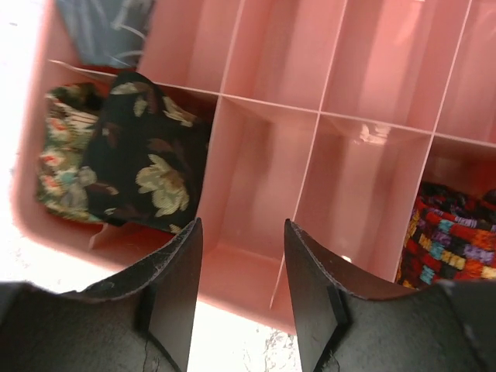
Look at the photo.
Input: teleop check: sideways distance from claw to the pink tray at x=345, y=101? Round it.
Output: 8 cm right
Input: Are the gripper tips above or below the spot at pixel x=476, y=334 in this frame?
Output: above
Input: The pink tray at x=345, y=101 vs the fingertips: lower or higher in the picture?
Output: higher
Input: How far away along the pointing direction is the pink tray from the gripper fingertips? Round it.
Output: 12 cm
